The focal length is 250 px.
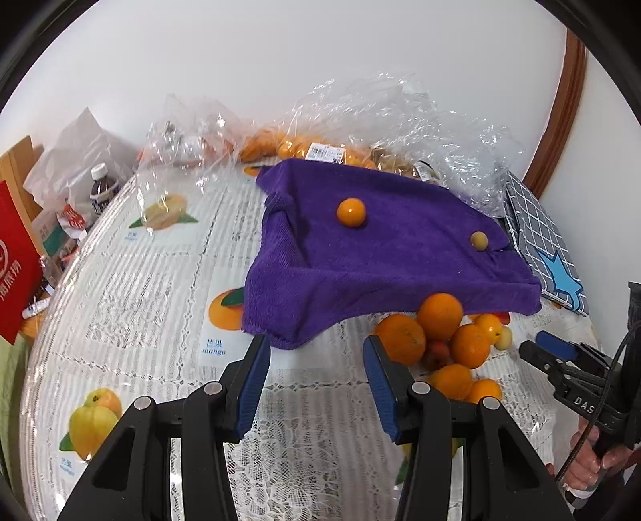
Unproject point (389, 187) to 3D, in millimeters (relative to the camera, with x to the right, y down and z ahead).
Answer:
(108, -135, 338)

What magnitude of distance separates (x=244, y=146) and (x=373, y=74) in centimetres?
29.6

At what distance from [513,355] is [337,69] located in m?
0.530

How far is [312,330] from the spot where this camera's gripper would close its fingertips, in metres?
0.052

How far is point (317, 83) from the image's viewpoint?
35.9cm

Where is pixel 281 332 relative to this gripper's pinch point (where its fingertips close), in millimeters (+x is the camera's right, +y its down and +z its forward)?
(-24, 3, 37)

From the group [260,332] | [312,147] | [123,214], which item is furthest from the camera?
[312,147]

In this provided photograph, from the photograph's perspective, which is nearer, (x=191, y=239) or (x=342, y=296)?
(x=342, y=296)

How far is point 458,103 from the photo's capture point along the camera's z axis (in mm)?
379

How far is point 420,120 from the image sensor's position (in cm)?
35.3

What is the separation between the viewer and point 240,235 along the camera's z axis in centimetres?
24.3

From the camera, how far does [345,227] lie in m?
0.270

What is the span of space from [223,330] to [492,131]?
43.3 cm

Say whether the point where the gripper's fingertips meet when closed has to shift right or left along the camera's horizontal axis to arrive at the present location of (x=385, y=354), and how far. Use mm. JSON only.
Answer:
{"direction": "right", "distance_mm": 29}

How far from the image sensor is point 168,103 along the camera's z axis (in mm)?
200

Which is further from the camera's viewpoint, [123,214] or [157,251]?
[123,214]

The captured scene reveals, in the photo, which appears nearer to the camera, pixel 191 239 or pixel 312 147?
pixel 191 239

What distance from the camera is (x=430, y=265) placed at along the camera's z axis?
10.08 inches

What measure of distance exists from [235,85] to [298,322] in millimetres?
453

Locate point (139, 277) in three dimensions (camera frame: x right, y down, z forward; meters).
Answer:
(-0.163, -0.001, 0.185)

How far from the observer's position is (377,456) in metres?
0.127

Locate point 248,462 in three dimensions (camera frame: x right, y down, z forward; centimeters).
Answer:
(-4.1, 11.0, 11.3)

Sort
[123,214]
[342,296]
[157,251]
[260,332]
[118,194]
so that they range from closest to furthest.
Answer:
[260,332] < [342,296] < [157,251] < [123,214] < [118,194]

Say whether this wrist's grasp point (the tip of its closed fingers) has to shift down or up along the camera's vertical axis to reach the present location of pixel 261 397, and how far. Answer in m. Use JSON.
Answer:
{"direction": "down", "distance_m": 0.043}

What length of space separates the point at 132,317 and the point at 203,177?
187 mm

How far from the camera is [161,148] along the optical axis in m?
0.240

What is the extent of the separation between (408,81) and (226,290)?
1.671 ft
